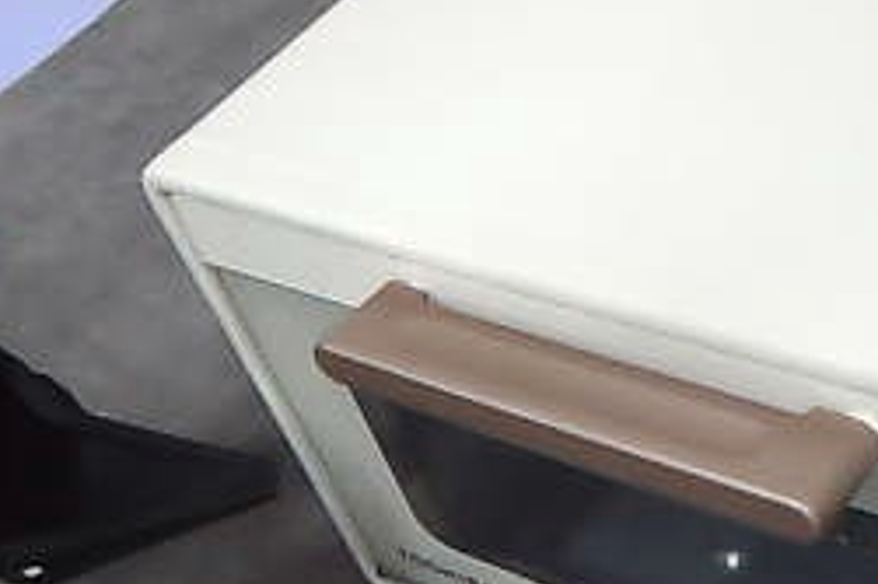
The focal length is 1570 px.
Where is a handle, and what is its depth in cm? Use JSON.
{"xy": [774, 470], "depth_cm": 30.9}
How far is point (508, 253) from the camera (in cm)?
35.2
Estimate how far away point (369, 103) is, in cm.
40.7
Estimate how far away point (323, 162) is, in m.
0.394
